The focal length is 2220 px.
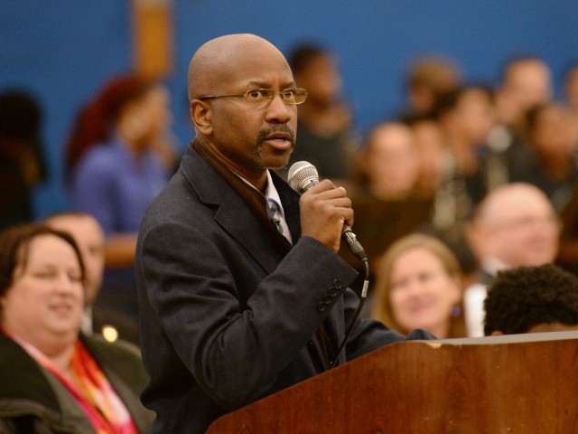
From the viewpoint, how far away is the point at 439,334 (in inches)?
312

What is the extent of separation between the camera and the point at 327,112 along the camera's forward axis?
1357 centimetres

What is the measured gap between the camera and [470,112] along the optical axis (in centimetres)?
1561

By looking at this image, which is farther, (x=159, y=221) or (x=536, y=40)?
(x=536, y=40)

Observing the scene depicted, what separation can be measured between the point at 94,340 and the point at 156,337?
3.28 meters

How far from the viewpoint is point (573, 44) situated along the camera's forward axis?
69.9 ft

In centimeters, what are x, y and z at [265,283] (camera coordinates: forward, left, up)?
(362, 4, -11)

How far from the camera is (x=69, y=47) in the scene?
633 inches

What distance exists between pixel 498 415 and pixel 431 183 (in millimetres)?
10352

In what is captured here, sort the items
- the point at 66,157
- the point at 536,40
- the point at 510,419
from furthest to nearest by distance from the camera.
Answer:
the point at 536,40 > the point at 66,157 > the point at 510,419

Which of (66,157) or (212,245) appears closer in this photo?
(212,245)

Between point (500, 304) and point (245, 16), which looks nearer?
point (500, 304)

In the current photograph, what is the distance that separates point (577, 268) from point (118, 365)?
6729mm

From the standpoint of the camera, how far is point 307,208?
12.1 feet

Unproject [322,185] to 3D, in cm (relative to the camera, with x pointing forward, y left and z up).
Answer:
(370, -6, 5)

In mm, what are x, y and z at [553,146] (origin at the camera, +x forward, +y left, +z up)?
(15001, -1789, 480)

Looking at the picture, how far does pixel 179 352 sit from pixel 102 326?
4.53 metres

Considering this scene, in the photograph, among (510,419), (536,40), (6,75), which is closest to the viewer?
(510,419)

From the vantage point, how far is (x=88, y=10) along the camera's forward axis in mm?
16068

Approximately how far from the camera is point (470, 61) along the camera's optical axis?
20.2m

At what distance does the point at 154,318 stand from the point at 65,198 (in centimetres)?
1215

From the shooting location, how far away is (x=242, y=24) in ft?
57.2

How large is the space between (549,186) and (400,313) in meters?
7.09
